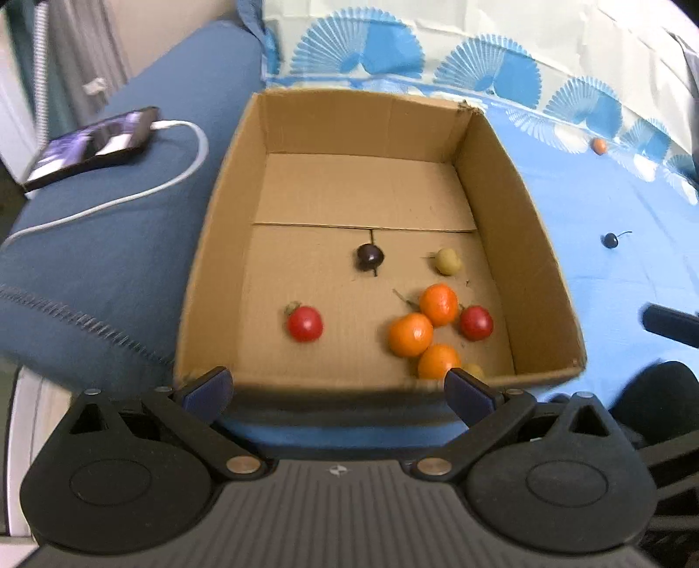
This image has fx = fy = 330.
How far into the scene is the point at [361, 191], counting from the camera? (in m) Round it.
It's 0.39 m away.
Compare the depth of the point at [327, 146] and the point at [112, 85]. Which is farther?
My answer is the point at [112, 85].
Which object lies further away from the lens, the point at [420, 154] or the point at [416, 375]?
The point at [420, 154] lies farther out.
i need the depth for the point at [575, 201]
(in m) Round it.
The point at [575, 201] sits about 0.45 m away.
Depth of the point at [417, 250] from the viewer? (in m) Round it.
Depth: 0.35 m.
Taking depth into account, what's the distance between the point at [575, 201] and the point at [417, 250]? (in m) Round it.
Straight line: 0.37 m.
